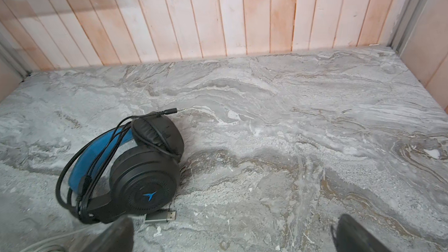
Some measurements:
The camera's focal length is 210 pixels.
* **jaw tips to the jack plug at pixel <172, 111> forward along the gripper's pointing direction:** 25.1 cm
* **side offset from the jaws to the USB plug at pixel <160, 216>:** 11.2 cm to the left
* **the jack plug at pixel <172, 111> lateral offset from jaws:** 9.8 cm to the left
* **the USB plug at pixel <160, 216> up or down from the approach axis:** down
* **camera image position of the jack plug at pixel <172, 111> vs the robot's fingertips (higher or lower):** higher
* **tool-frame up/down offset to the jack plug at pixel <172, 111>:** 7.7 cm down
